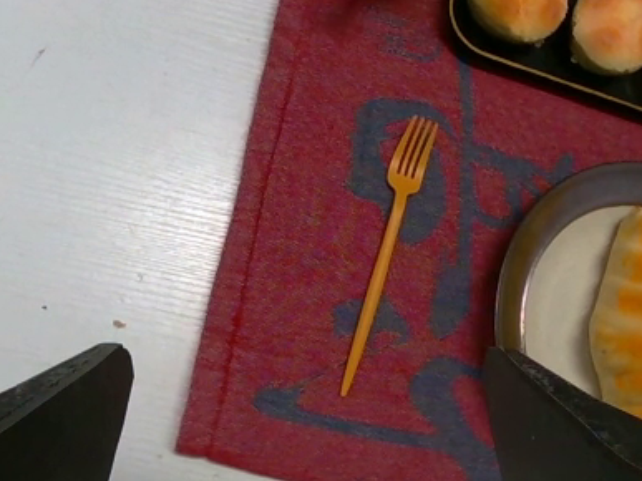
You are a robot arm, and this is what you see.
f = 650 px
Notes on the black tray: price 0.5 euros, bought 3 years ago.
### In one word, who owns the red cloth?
Unknown

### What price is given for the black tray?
The price given for the black tray is 0.5 euros.

### What's the distance to the spot at pixel (500, 241) from the camera position (cm)? Reply in plain English.
About 42.3 centimeters from the camera.

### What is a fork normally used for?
Picking up and eating food.

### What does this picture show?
An orange fork lies on a red cloth with a grey-blue pattern on a white table, next to a round plate and a black tray that both hold baked goods.

### Please tell me whether the spot at pixel (229, 12) or the spot at pixel (63, 327) is farther from the camera. Reply in plain English.
The spot at pixel (229, 12) is more distant.

### distance camera the round metal plate located at (539, 223)
Measure in cm. Reply in plain English.
It's about 41.4 centimeters away.

